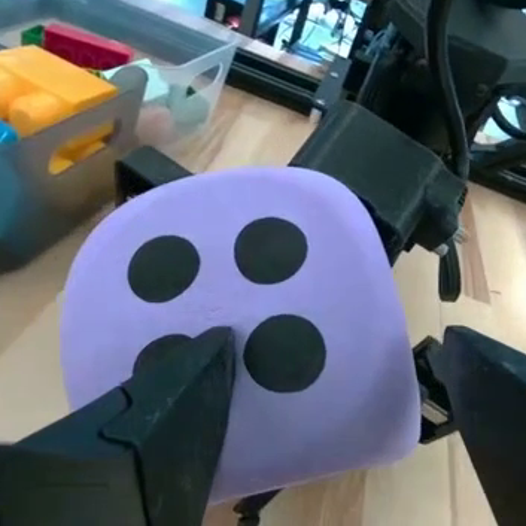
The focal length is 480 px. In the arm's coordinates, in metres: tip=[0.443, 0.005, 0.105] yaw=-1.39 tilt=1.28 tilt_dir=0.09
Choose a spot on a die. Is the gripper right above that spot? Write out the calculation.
Die: pixel (254, 321)
Where the gripper would land: (345, 349)
Gap right in the image ≈ -0.020 m
Gap up in the image ≈ 0.005 m
Image right, in the arm's axes = (cos(yaw), sin(yaw)) = (cos(-1.39), sin(-1.39)) = (0.180, -0.984)
Image up, in the arm's axes = (-sin(yaw), cos(yaw)) = (0.984, 0.180)
Move = gap right × image right + gap up × image up = -0.020 × (0.180, -0.984) + 0.005 × (0.984, 0.180) = (0.001, 0.021) m
Goal = tip + move = (0.443, 0.005) + (0.001, 0.021) = (0.444, 0.026) m
Length of the move = √(0.001² + 0.021²) = 0.021 m
Lined up (within 0.02 m)? 0.021 ≥ 0.02, so no
